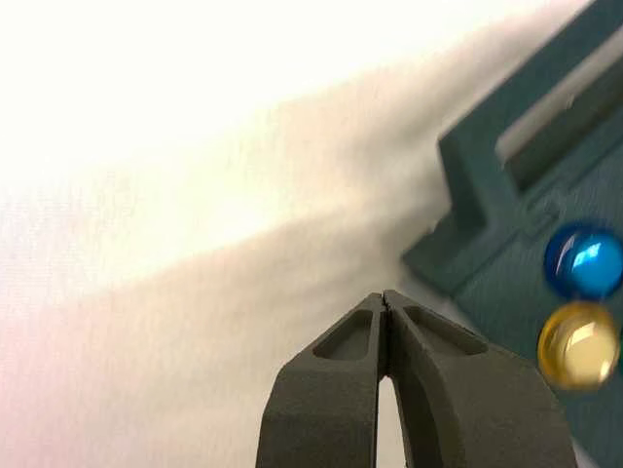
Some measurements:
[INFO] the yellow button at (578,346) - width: 3 cm
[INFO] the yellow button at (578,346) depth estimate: 16 cm
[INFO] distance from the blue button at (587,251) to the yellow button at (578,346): 4 cm
